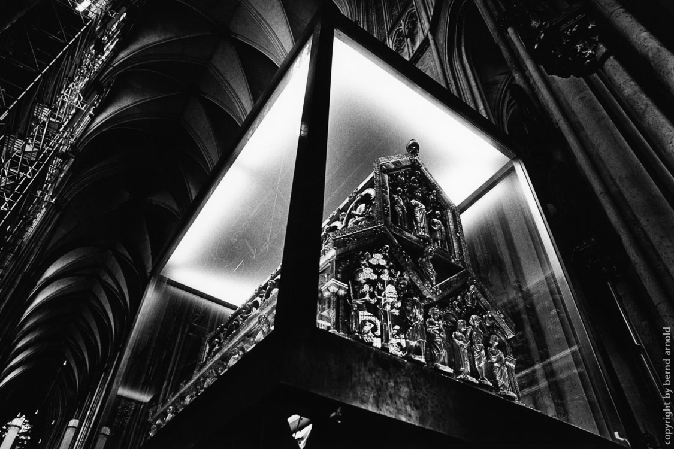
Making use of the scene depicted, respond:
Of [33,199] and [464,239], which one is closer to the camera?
[464,239]

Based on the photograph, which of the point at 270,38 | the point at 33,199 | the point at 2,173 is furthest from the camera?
the point at 270,38

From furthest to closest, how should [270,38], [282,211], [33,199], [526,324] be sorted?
1. [270,38]
2. [33,199]
3. [526,324]
4. [282,211]

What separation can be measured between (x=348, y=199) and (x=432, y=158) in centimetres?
100

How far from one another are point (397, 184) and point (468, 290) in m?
0.70

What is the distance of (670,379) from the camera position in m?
2.09

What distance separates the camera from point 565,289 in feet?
7.09

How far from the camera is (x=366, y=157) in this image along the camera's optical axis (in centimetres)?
251

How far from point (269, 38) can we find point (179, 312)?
9320mm

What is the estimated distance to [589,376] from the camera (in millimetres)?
1865

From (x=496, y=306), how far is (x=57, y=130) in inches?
352

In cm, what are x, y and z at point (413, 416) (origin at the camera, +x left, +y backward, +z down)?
(-22, -111, 57)

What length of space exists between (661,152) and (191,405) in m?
2.92

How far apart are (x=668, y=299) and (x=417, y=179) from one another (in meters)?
1.50

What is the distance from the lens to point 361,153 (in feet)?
8.11

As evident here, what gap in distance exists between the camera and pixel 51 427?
94.9 feet

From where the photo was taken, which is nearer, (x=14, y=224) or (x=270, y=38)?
(x=14, y=224)

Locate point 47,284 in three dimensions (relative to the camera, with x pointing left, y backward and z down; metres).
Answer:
(13.45, -17.45, 2.77)

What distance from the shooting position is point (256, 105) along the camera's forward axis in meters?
2.54

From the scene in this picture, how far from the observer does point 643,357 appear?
94.5 inches

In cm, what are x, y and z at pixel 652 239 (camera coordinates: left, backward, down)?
(-184, -220, 9)

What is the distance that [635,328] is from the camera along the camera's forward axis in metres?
2.68

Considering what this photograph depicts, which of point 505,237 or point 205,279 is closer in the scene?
point 505,237
